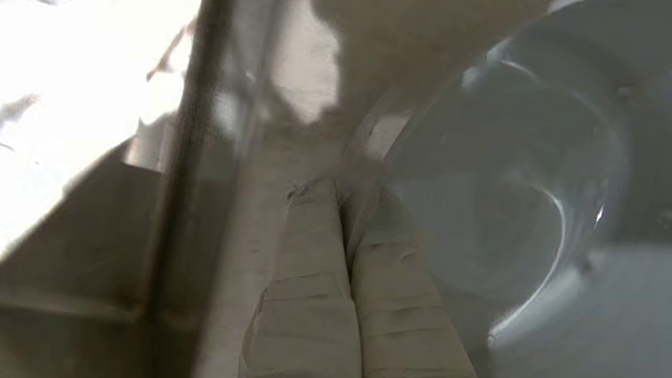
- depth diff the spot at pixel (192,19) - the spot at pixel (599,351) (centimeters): 14.8
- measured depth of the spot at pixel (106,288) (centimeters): 35.5
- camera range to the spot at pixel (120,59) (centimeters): 33.1
